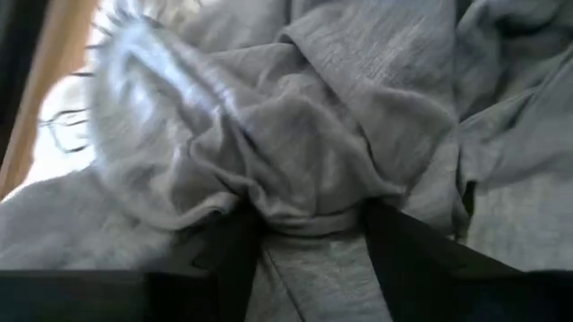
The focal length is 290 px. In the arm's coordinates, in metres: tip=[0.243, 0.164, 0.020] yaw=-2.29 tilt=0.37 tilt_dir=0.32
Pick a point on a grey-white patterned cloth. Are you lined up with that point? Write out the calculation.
Grey-white patterned cloth: at (303, 106)
Where the gripper would land: (315, 214)
Error right in the image ~ -0.002 m
Error up in the image ~ 0.040 m
Image right, in the arm's axes = (cos(yaw), sin(yaw)) = (cos(-2.29), sin(-2.29)) = (-0.659, -0.752)
Image up, in the arm's axes = (-sin(yaw), cos(yaw)) = (0.752, -0.659)
Move = error right * image right + error up * image up = -0.002 * (-0.659, -0.752) + 0.040 * (0.752, -0.659) = (0.031, -0.025) m
Goal = tip + move = (0.243, 0.164) + (0.031, -0.025) = (0.274, 0.139) m
Length of the move = sqrt(0.031**2 + (-0.025)**2) = 0.040 m
Lined up (within 0.02 m)? 0.040 >= 0.02, so no
